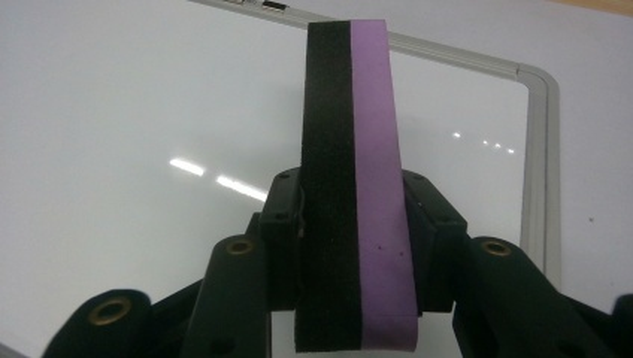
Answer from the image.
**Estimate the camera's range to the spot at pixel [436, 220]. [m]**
0.072 m

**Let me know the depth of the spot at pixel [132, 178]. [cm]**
17.4 cm

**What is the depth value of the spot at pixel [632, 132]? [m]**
0.200 m

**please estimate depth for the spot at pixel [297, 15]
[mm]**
240 mm

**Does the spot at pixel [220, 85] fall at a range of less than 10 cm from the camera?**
Nope

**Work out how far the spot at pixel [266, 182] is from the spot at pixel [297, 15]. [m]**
0.141 m

